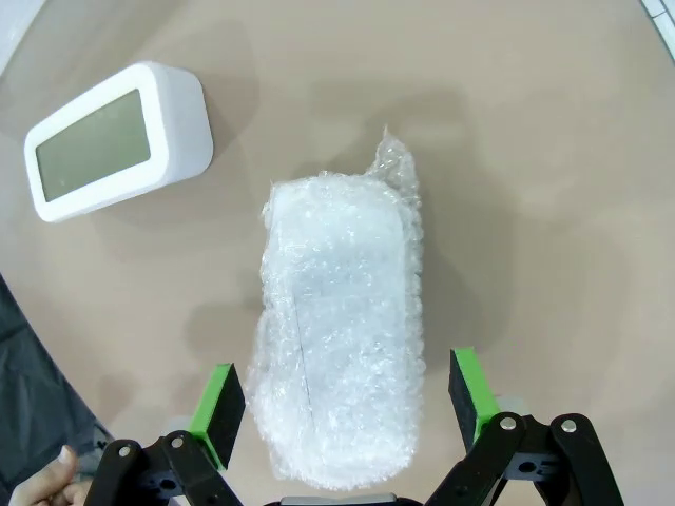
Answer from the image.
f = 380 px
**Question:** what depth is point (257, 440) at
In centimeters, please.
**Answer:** 29.3 cm.

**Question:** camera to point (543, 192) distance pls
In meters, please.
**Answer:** Around 0.191 m.

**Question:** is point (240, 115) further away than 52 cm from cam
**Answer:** no

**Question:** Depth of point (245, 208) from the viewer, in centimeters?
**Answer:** Point (245, 208) sits about 22.8 cm away.

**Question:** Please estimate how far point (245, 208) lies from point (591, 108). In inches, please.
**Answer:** Close to 8.4 in.

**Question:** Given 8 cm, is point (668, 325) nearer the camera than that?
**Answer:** no

